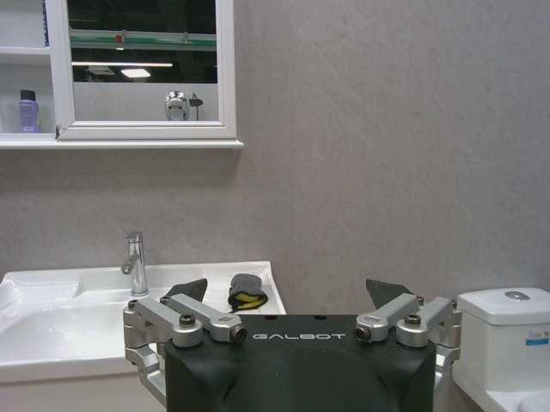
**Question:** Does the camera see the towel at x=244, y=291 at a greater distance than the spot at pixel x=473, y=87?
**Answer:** No

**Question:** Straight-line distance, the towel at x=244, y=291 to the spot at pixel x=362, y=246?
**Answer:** 463 millimetres

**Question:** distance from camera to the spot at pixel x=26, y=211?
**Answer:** 999 millimetres

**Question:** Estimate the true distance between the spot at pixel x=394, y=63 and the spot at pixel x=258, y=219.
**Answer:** 665 millimetres

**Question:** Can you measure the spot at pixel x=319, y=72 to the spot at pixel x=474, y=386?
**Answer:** 1152 millimetres

